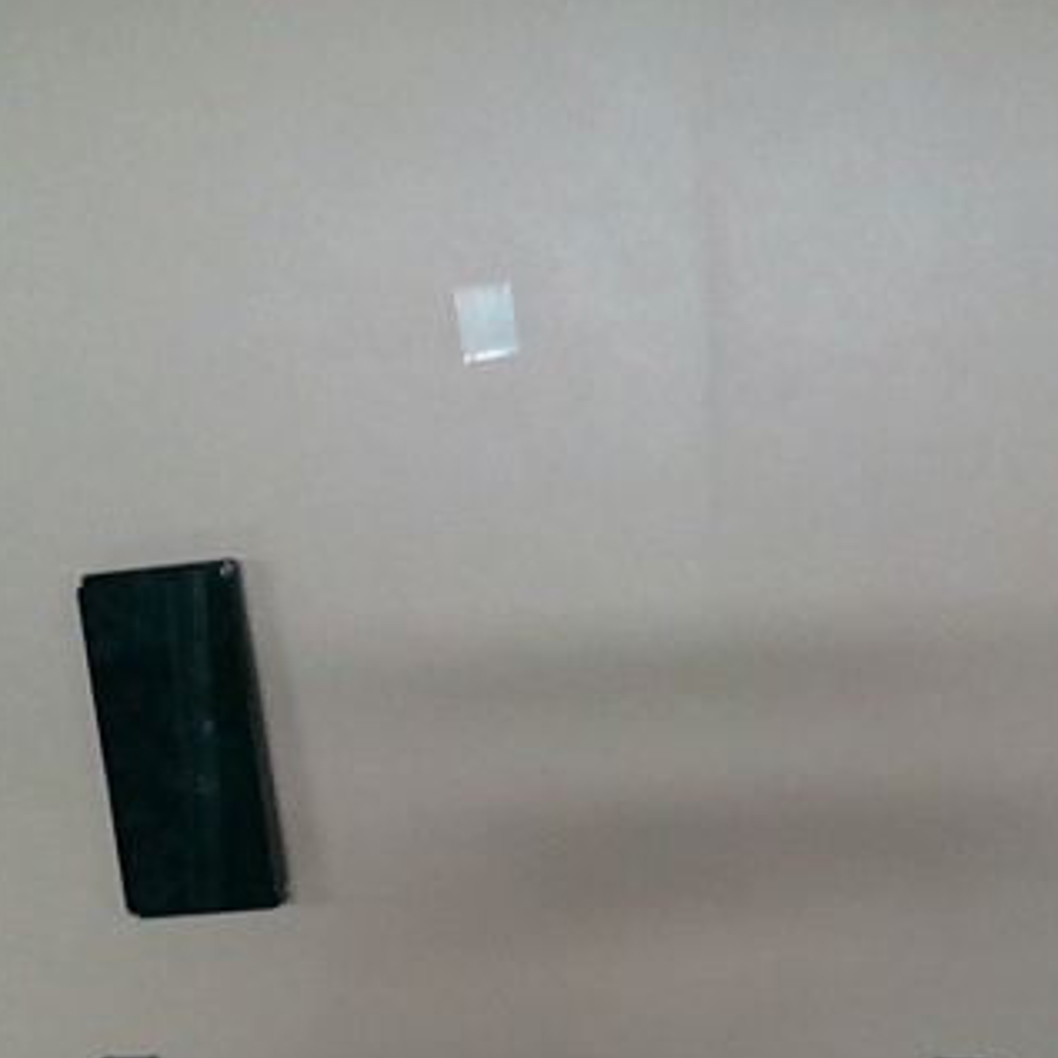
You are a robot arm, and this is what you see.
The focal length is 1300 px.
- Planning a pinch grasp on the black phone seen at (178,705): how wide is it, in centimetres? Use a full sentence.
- For the black phone seen at (178,705), the width is 7.4 centimetres.
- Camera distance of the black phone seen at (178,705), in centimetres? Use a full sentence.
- Seen from the camera, the black phone seen at (178,705) lies at a depth of 56.5 centimetres.
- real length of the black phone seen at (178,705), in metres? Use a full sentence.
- The length of the black phone seen at (178,705) is about 0.155 metres.
